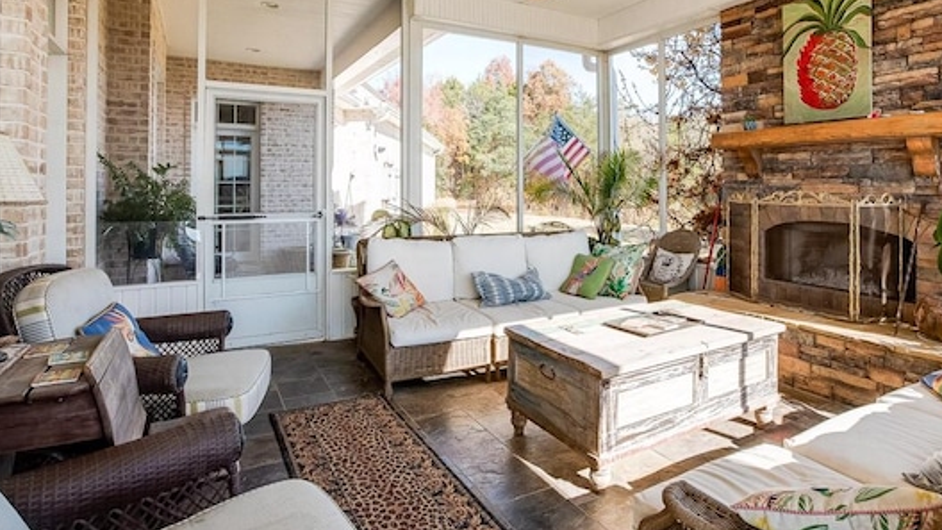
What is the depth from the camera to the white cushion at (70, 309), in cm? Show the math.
Edges: (13, 311), (115, 294)
Real size parallel to the image plane: about 38.9 cm
Size in pixels = sqrt((115 - 13)^2 + (311 - 294)^2) = 103 px
Focal length: about 550 px
Depth = focal length * real size / size in pixels = 550 * 38.9 / 103 = 207.7 cm
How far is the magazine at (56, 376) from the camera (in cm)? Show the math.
Edges: (33, 379), (82, 372)
Real size parallel to the image plane: about 14.2 cm
Size in pixels = sqrt((82 - 33)^2 + (379 - 372)^2) = 49 px
Depth = focal length * real size / size in pixels = 550 * 14.2 / 49 = 159.4 cm
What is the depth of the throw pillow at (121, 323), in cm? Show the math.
Edges: (81, 324), (160, 354)
Real size parallel to the image plane: about 36.0 cm
Size in pixels = sqrt((160 - 81)^2 + (354 - 324)^2) = 85 px
Depth = focal length * real size / size in pixels = 550 * 36.0 / 85 = 232.9 cm
